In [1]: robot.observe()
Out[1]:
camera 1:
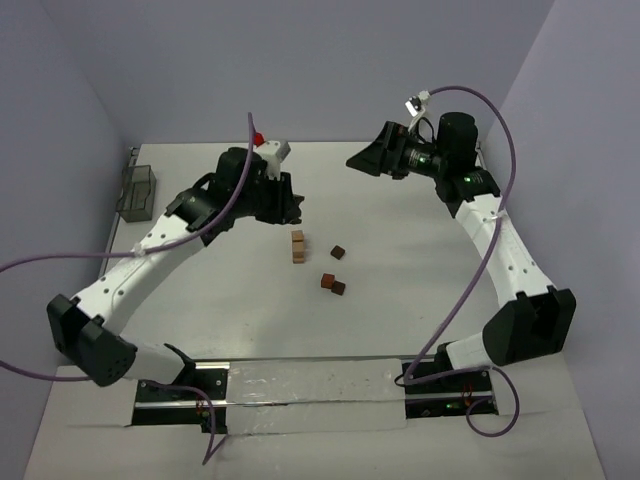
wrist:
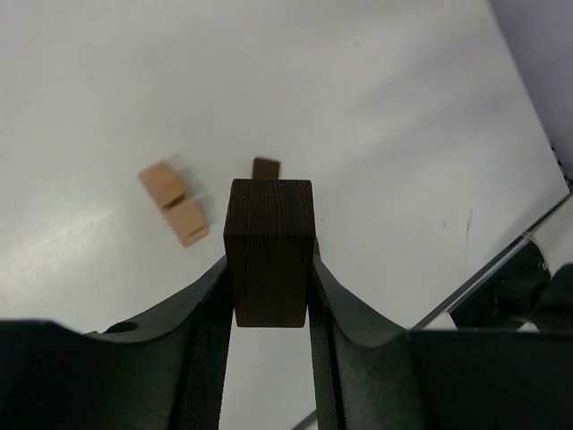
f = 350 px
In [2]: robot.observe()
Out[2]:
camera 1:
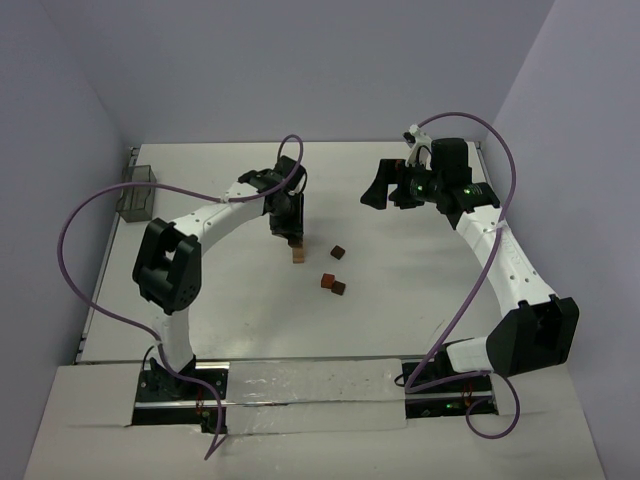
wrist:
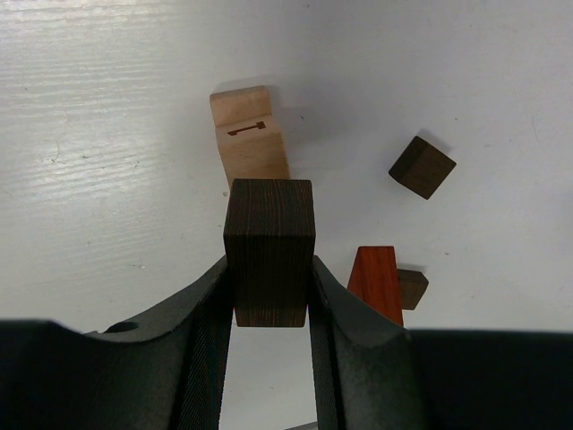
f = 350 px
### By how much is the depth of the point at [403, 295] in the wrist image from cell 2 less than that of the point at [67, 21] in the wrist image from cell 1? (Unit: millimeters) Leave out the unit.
79

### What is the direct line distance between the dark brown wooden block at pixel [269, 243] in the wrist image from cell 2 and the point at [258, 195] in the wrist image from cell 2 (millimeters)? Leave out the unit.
20

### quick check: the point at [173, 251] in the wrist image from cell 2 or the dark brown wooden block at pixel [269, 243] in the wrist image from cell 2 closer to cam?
dark brown wooden block at pixel [269, 243] in the wrist image from cell 2

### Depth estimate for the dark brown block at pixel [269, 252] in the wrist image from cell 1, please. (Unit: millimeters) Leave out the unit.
115

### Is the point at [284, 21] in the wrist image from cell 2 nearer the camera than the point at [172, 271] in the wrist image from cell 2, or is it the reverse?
point at [284, 21] in the wrist image from cell 2

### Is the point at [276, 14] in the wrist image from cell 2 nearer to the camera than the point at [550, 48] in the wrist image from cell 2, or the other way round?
point at [276, 14] in the wrist image from cell 2

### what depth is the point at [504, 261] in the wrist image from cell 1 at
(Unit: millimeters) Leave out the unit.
522

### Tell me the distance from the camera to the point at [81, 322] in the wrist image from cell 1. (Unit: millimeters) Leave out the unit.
346

